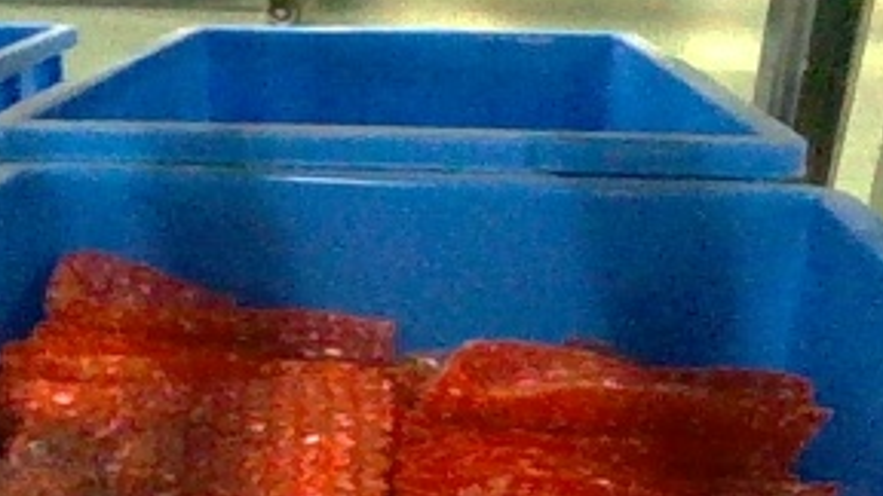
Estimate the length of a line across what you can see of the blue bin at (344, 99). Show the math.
Actual span ~ 34.6 cm
Edge pixels: (48, 94), (747, 108)
Span in the image = sqrt((747 - 48)**2 + (108 - 94)**2) = 699 px
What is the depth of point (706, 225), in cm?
49.7
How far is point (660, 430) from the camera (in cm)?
41.9
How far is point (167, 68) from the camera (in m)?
0.81
